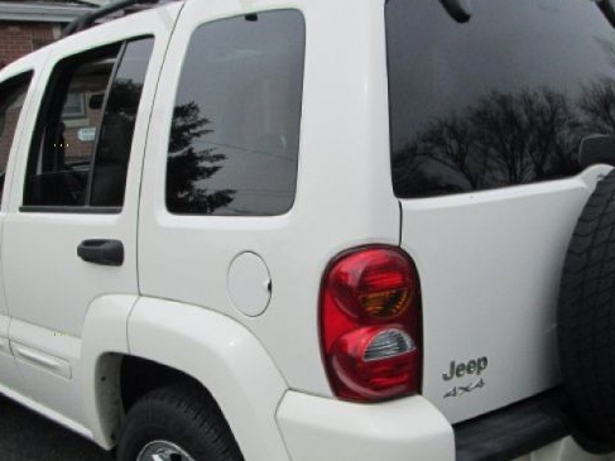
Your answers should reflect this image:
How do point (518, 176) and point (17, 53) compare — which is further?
point (17, 53)

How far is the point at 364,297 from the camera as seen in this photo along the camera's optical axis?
1983 millimetres

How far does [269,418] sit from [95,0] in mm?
14374

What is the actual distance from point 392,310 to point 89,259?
3.85ft

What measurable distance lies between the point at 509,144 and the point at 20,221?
188 cm

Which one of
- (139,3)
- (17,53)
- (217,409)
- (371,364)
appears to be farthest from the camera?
(17,53)

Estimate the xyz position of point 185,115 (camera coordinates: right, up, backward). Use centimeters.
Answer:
(-37, 35, -253)

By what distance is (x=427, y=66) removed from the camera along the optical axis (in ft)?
7.21

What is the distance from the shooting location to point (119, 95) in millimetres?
2832

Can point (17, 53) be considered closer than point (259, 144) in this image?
No

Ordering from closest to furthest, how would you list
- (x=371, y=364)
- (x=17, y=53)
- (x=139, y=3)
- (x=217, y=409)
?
(x=371, y=364), (x=217, y=409), (x=139, y=3), (x=17, y=53)

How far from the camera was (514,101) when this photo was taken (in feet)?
7.74

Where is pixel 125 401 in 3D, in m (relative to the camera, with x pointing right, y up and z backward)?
(-0.65, -0.61, -2.92)

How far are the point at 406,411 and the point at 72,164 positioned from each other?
1.79m

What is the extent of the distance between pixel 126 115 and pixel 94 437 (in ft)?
3.78

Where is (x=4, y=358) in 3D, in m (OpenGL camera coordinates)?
(-1.26, -0.53, -3.40)

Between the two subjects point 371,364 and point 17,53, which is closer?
point 371,364

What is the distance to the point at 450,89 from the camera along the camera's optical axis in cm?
224

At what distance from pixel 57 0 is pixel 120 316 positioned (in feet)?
45.6

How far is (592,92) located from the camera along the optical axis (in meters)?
2.58

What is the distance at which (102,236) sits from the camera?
270 centimetres

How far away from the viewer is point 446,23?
2269 millimetres

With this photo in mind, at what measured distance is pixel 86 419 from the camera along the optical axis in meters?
2.92
